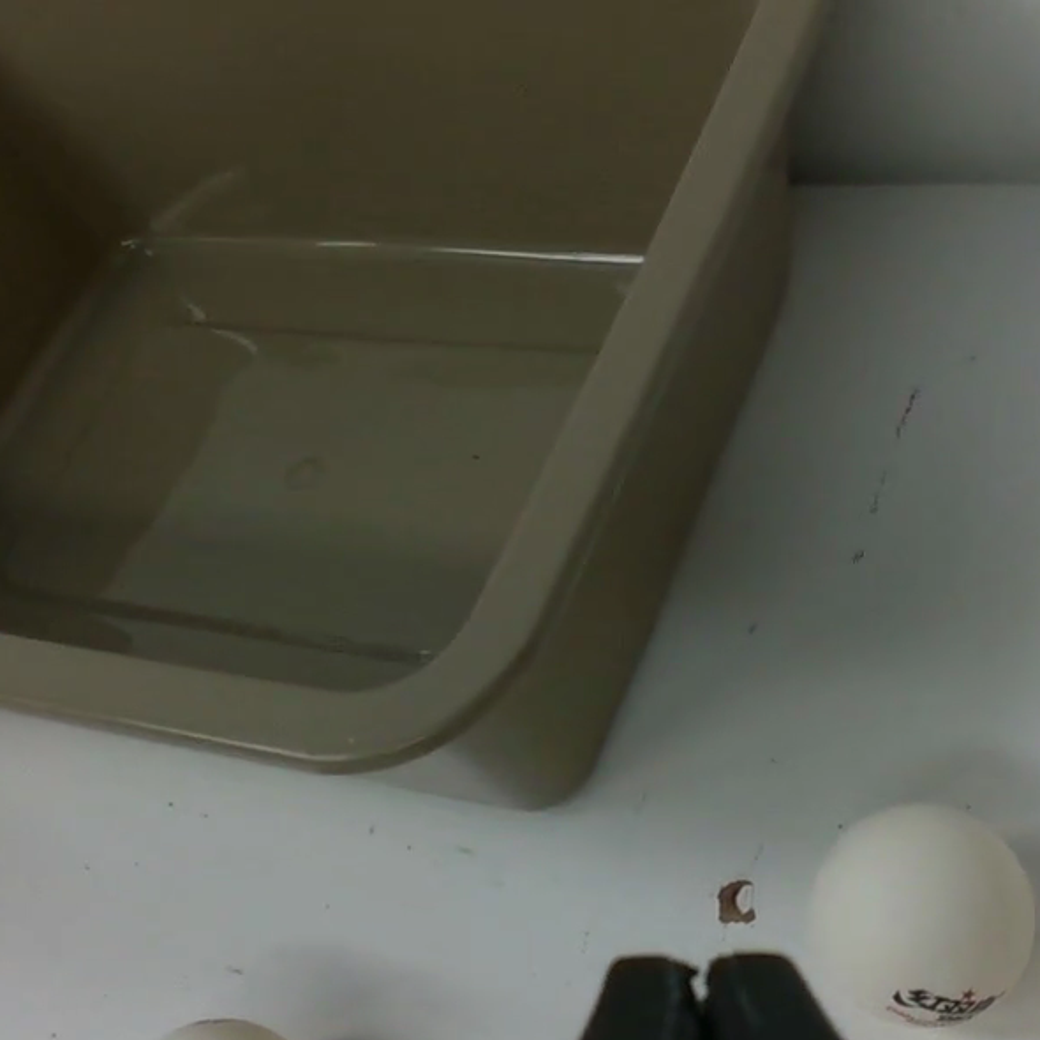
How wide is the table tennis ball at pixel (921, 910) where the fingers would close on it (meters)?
0.039
